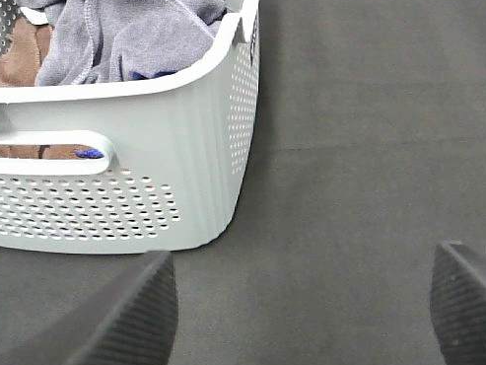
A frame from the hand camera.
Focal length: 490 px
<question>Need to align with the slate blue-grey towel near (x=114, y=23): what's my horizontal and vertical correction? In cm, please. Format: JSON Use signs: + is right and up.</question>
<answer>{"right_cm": -16.2, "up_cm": 2.5}</answer>
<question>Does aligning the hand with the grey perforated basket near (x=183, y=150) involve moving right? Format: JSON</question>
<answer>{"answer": false}</answer>
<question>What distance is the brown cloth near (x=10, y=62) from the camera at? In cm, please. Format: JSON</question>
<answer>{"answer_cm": 44.8}</answer>
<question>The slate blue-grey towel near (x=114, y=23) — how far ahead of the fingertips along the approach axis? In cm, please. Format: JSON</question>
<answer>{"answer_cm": 35.8}</answer>
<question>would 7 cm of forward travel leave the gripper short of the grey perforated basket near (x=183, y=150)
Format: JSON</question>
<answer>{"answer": true}</answer>
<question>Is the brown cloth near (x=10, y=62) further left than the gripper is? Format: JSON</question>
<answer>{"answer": true}</answer>
